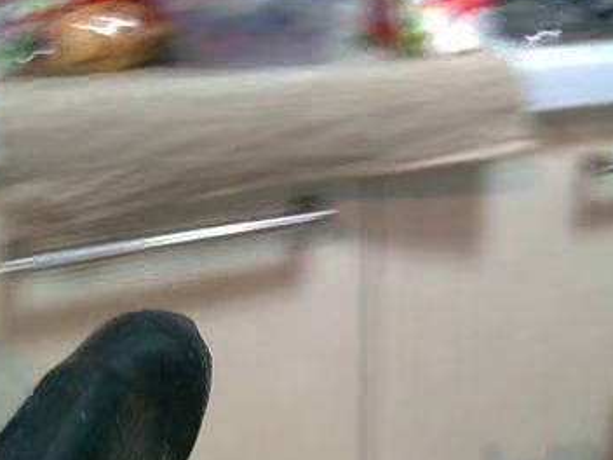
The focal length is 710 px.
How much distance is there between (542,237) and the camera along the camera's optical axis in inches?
23.53

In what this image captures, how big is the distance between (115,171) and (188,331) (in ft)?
1.156

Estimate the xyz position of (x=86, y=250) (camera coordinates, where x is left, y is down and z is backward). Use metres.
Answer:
(0.136, 0.013, -0.449)

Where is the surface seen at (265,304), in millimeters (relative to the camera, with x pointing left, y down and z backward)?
(31, 56, -535)

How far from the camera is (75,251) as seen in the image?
0.448m

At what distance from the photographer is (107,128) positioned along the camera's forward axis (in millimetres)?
424

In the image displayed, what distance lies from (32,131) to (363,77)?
0.205 meters

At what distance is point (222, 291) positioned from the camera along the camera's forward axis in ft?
1.694

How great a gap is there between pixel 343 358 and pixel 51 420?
52.4 centimetres

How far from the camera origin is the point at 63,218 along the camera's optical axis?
437mm

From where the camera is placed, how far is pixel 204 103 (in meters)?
0.440

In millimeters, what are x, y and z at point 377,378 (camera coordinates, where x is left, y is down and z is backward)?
(-61, 130, -604)

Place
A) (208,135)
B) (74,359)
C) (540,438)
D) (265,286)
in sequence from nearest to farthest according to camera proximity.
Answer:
(74,359) < (208,135) < (265,286) < (540,438)

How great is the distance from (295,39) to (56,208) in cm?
18.5

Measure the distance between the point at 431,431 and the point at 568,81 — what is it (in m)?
0.342

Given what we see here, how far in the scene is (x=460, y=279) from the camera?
23.14 inches

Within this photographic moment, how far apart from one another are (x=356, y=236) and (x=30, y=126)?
0.237m

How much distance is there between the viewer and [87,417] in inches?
2.71

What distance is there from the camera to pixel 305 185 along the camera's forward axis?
493 millimetres

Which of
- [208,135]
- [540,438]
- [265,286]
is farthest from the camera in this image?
[540,438]

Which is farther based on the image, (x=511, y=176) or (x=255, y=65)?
(x=511, y=176)

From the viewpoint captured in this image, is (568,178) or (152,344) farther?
(568,178)

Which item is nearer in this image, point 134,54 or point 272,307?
point 134,54
